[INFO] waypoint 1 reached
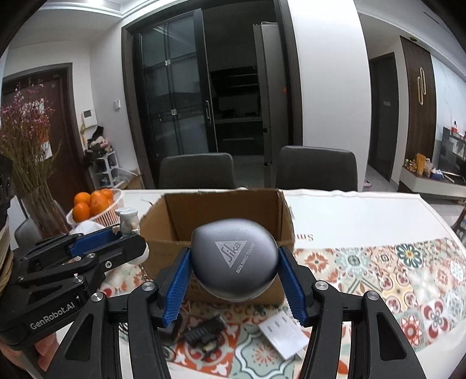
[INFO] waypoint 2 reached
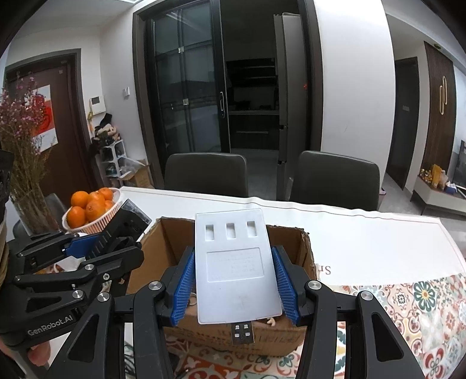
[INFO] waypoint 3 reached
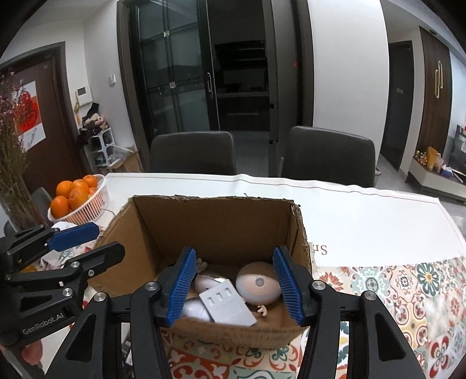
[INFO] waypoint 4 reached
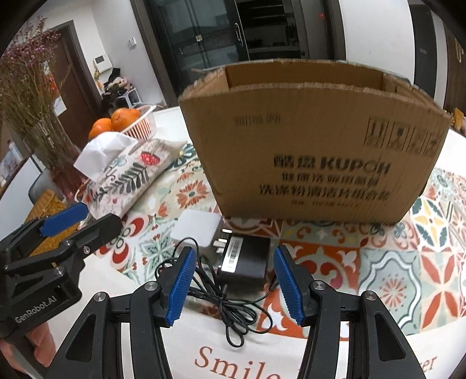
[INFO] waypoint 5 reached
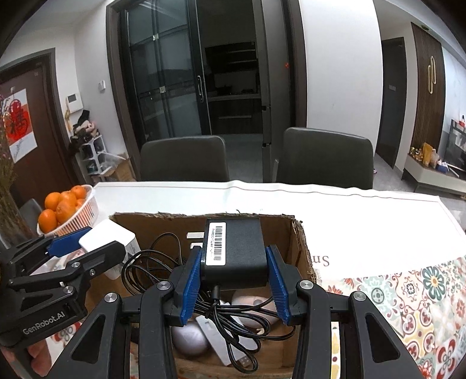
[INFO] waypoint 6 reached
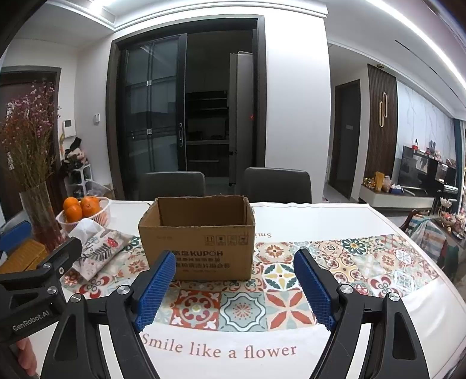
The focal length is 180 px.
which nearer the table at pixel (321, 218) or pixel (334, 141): the table at pixel (321, 218)
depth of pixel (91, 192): 1.53 metres
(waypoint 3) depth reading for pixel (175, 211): 0.25 metres
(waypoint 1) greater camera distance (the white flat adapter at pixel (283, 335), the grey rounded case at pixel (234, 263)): the white flat adapter
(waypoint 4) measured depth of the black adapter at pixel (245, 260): 0.15 metres
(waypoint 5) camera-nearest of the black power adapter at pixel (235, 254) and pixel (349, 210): the black power adapter at pixel (235, 254)
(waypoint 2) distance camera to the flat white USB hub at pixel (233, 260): 0.10 metres
